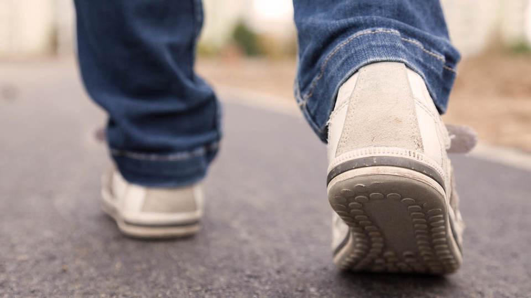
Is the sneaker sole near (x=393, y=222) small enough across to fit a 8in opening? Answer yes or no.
yes
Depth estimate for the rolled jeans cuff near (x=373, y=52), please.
23.2in
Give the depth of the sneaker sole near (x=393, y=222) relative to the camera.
23.0in
